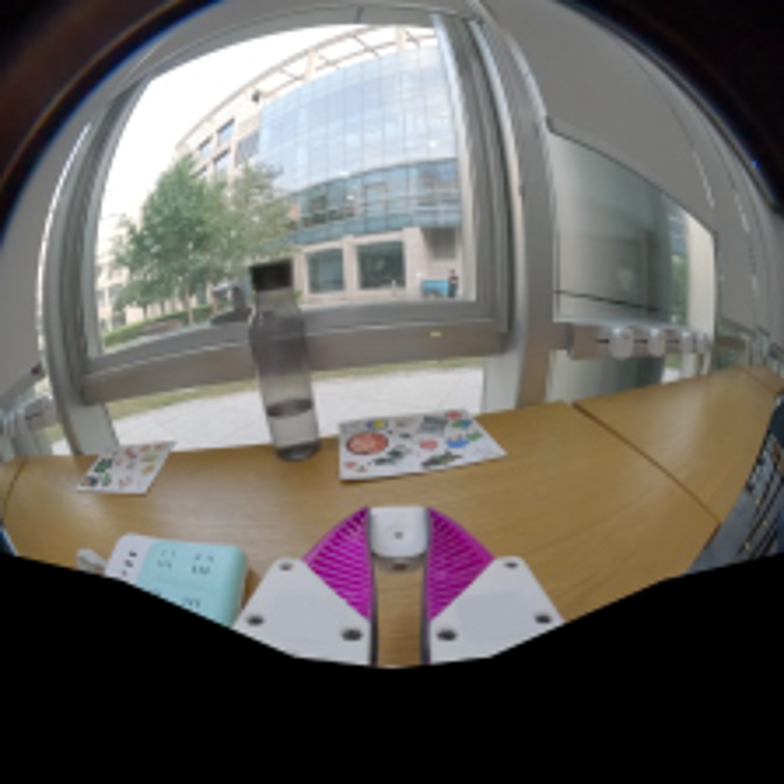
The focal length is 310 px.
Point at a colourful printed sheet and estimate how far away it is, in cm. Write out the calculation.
Pixel: (414, 442)
Endpoints: (341, 452), (488, 436)
Size in the image = sqrt((488 - 341)**2 + (452 - 436)**2) = 148 px
Real size ~ 20.2 cm
Depth = focal length * real size / size in the image = 310 * 20.2 / 148 = 42.3 cm
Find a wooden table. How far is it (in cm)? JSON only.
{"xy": [561, 509], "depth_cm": 26.5}
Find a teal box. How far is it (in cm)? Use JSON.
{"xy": [176, 572], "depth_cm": 16.6}
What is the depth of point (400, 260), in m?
0.48
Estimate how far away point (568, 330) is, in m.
0.54
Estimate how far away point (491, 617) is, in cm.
6.3
